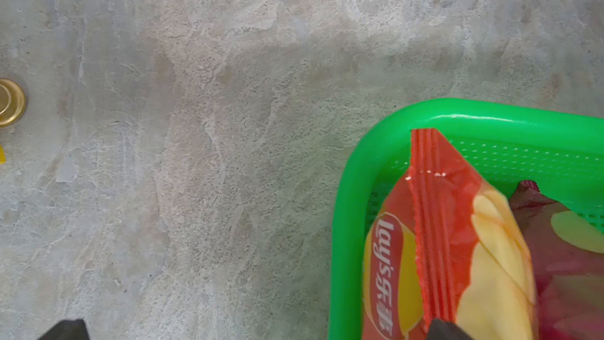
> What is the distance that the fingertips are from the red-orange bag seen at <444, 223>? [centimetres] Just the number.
6.5
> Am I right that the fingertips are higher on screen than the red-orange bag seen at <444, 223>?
no
